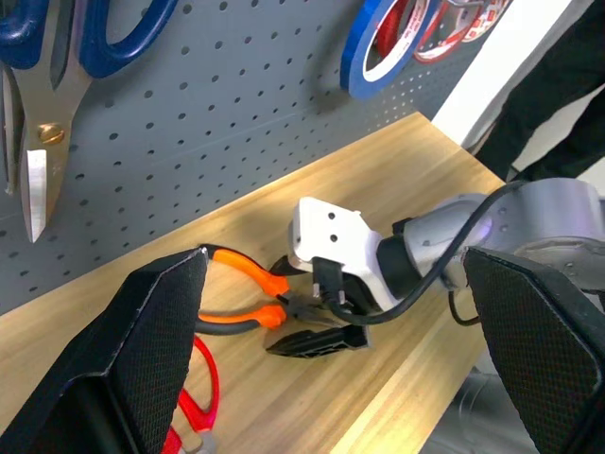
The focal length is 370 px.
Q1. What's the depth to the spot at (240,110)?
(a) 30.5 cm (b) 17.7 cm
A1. (a) 30.5 cm

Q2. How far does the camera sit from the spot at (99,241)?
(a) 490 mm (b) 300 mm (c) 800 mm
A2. (b) 300 mm

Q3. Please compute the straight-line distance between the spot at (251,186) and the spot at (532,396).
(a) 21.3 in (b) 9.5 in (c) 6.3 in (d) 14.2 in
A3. (d) 14.2 in

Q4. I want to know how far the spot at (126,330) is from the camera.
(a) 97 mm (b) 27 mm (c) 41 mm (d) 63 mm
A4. (d) 63 mm

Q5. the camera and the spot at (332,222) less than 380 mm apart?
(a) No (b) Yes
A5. (b) Yes

